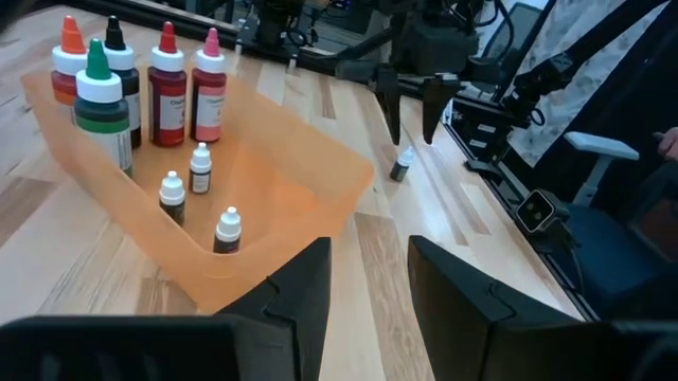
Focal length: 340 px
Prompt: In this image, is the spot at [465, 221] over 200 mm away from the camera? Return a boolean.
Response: true

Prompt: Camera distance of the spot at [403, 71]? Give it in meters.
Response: 0.382 m

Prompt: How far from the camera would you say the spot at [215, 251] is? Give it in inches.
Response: 10.5 in

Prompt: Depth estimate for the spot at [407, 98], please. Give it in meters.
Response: 0.776 m

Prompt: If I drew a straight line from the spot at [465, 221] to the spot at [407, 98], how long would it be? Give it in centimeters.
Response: 42.6 cm

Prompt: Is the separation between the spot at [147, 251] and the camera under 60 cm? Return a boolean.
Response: true

